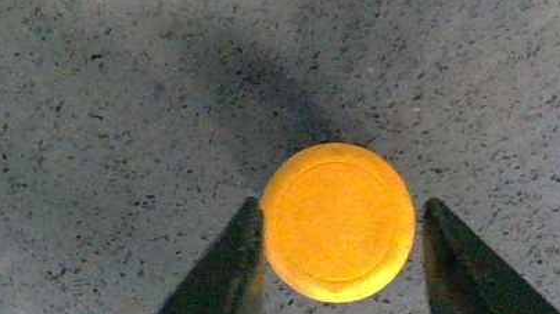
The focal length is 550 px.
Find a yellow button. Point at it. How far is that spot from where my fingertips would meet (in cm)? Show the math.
Where the fingertips would meet: at (341, 214), depth ≈ 10.0 cm
Yellow button: at (336, 205), depth ≈ 12.5 cm
Forward = object depth - fingertip depth = 12.5 - 10.0 = 2.5 cm
Right of the fingertips ≈ 0.1 cm
Down from the fingertips ≈ 0.3 cm
Straight-line distance = sqrt(forward^2 + right^2 + down^2) = sqrt(2.5^2 + 0.1^2 + 0.3^2) = 2.5 cm
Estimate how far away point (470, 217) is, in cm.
19.4
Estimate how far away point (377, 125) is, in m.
0.202
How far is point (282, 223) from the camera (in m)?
0.125
